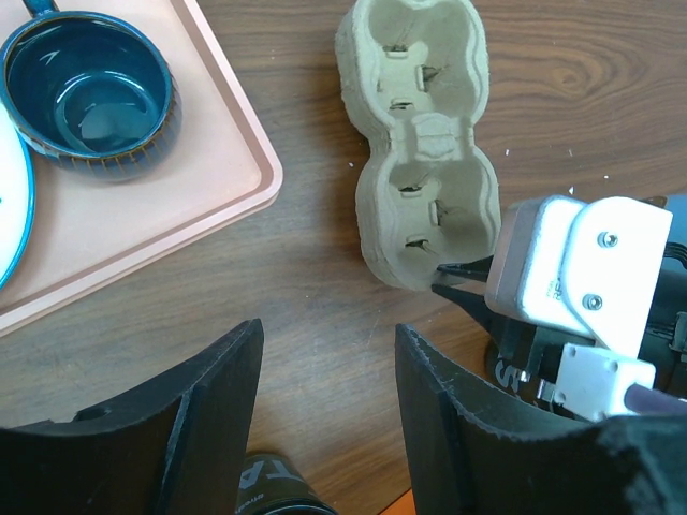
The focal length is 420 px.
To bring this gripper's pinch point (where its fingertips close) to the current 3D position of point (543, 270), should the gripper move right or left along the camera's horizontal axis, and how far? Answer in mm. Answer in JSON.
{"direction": "right", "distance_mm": 68}

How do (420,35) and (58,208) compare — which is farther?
(420,35)

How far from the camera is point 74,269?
0.27 metres

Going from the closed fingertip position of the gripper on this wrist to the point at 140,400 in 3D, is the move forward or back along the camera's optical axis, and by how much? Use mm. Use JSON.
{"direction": "back", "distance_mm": 69}

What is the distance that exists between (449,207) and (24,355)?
319mm

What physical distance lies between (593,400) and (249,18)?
332mm

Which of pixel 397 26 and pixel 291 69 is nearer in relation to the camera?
pixel 397 26

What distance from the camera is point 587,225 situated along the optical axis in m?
0.13

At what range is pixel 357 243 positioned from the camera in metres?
0.35

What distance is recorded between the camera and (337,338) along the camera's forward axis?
35.1cm

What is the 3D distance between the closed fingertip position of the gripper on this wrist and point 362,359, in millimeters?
221

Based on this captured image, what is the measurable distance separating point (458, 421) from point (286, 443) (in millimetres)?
303

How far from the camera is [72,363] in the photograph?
0.919 ft

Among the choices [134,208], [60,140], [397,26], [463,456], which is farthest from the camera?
[397,26]

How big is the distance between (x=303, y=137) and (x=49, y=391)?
9.99 inches

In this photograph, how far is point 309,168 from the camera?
0.34 m

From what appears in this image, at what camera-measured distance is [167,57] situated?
28.1cm

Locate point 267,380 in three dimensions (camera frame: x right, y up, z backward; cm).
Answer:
(-6.5, -9.4, -33.0)

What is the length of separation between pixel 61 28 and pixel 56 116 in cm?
5.6

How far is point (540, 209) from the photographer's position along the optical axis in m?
0.13

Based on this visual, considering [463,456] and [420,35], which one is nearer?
[463,456]

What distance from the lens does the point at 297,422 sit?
34.1 cm

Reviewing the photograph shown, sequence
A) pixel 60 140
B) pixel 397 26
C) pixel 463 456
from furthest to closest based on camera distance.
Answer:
pixel 397 26, pixel 60 140, pixel 463 456

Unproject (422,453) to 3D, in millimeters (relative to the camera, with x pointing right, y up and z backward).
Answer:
(17, -44, -96)

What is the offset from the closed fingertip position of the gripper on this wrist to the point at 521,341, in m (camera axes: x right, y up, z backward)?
(0.077, -0.008, -0.020)

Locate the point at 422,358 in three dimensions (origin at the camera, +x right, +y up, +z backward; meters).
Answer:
(0.018, -0.025, -0.106)

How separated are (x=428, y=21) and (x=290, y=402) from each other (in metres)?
0.31
